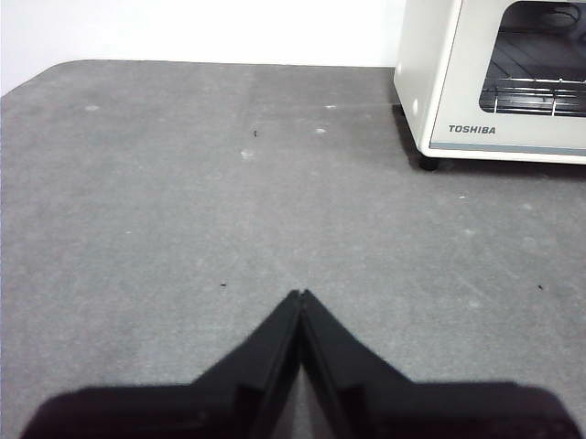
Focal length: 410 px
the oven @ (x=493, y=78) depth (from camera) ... 0.339 metres
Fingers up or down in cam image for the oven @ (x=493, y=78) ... up
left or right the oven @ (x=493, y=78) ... right
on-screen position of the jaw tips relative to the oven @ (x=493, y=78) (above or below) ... below
